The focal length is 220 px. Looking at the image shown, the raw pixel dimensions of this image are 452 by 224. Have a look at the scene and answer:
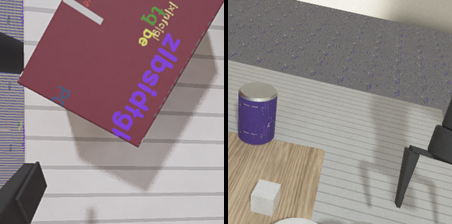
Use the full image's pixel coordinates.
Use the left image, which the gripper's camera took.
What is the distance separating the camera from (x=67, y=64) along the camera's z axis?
9.7 cm

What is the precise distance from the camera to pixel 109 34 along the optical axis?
95 millimetres

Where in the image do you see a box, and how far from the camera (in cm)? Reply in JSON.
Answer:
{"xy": [133, 25], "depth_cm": 9.4}

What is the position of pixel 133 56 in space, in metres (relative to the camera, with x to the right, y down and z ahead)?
(0.009, -0.024, 0.096)

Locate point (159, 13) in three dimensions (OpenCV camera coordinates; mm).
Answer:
(20, -42, 94)

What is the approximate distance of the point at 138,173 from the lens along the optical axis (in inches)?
7.07

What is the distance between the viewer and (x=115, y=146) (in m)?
0.18

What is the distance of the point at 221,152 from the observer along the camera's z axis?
6.97 inches

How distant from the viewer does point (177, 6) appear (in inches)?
3.67

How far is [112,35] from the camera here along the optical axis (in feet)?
0.31

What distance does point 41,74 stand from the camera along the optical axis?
97mm
